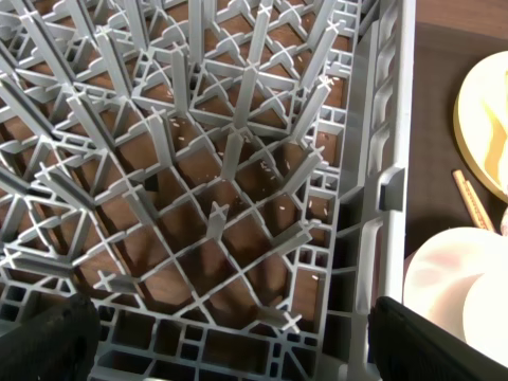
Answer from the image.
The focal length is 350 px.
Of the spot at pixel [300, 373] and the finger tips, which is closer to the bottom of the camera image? the spot at pixel [300, 373]
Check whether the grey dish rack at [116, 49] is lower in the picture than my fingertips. no
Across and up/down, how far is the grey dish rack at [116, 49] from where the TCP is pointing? left by 0.09 meters and up by 0.05 meters
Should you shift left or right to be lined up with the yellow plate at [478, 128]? right
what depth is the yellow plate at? 0.34 meters
